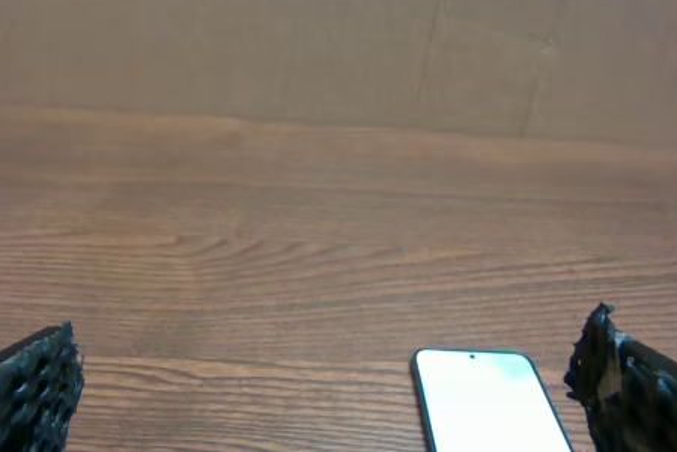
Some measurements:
| the phone located at (483,398) offset above or below gripper aim (wrist camera) | down 6.5 inches |
| forward TCP travel left to the phone located at (483,398) | 5.0 inches |
| the phone located at (483,398) offset left or right of the jaws | right 3.9 inches |
